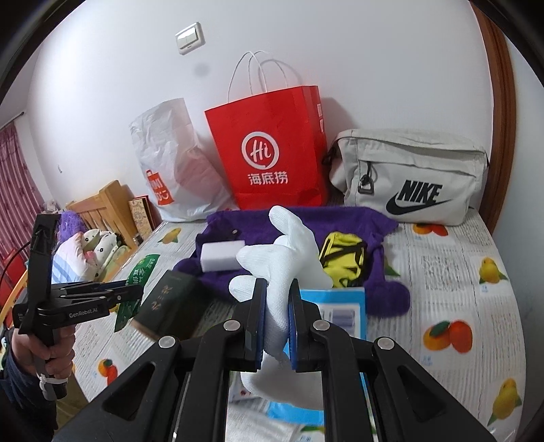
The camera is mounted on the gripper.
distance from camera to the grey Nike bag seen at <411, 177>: 31.8 centimeters
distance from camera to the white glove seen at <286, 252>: 12.8 centimeters
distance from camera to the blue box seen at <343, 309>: 20.9 centimeters
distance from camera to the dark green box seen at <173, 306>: 25.8 centimeters
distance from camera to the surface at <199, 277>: 36.7 centimeters
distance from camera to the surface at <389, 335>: 22.0 centimeters
